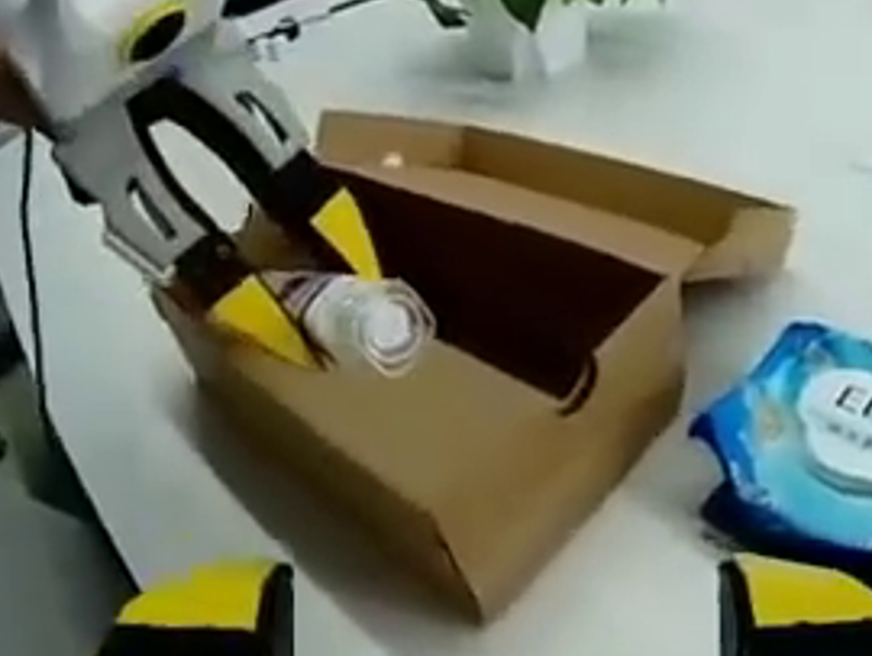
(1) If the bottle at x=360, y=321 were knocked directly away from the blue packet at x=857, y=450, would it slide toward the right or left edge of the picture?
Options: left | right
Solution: left
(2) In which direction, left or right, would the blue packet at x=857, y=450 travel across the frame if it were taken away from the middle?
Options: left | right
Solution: right
